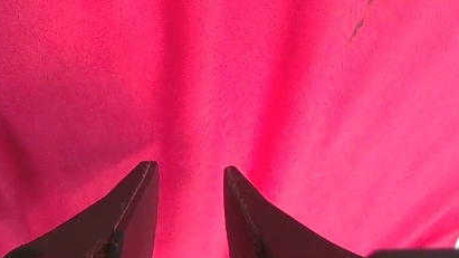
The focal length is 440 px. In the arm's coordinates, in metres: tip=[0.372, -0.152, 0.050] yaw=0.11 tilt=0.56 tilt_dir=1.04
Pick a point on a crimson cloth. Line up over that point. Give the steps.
Crimson cloth: pixel (323, 20)
Where the gripper would land: (160, 133)
Offset right in the picture: about 0.067 m
Offset up in the picture: about 0.042 m
Picture right, in the arm's axes = (cos(yaw), sin(yaw)) = (cos(0.11), sin(0.11)) = (0.994, 0.110)
Picture up, in the arm's axes = (-sin(yaw), cos(yaw)) = (-0.110, 0.994)
Move = offset right * picture right + offset up * picture up = 0.067 * (0.994, 0.110) + 0.042 * (-0.110, 0.994) = (0.062, 0.049) m
Goal = tip + move = (0.372, -0.152) + (0.062, 0.049) = (0.434, -0.103) m
Distance to move = sqrt(0.062^2 + 0.049^2) = 0.079 m
Lined up before moving (within 0.02 m)? 0.079 >= 0.02, so no
